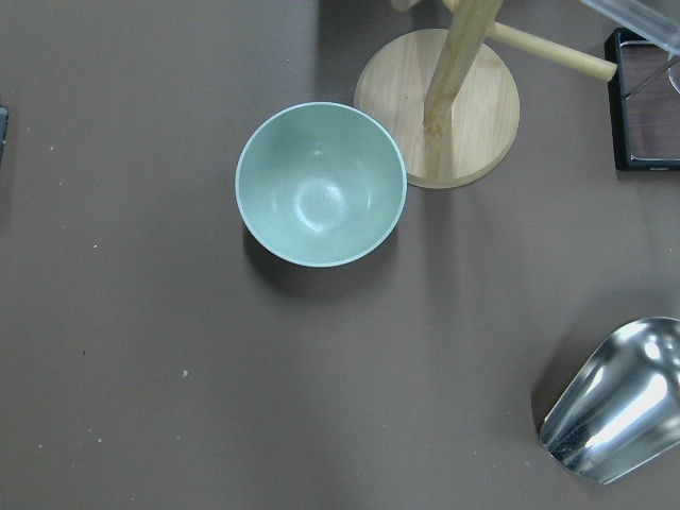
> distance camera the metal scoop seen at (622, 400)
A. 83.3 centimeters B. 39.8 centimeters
B.
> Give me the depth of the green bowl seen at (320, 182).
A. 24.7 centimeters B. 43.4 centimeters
B.
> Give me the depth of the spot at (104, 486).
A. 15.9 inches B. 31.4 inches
A.
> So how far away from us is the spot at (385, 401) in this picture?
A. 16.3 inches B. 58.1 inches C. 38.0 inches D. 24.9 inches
A.
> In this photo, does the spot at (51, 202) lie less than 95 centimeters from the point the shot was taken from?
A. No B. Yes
B.
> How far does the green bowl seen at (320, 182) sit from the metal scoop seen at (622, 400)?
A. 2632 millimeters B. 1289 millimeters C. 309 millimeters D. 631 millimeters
C.
